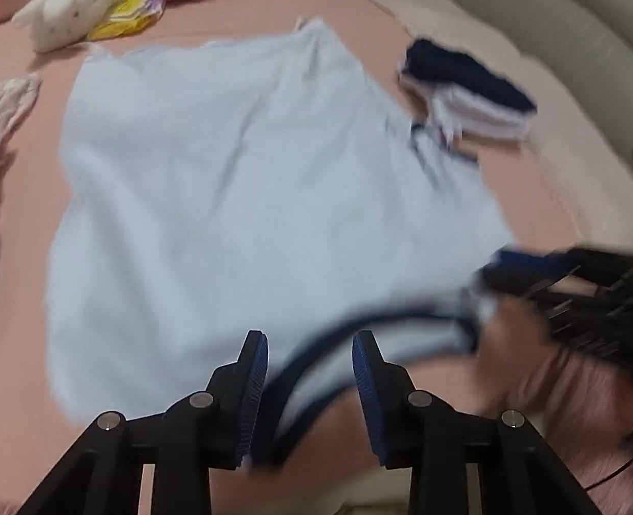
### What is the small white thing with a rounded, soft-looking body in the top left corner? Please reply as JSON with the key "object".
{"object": "white plush toy"}

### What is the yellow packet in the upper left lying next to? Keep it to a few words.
A white soft toy

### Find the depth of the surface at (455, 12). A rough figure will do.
75 cm.

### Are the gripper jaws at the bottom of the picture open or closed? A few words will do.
They are open

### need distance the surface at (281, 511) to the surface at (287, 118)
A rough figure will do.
32 cm.

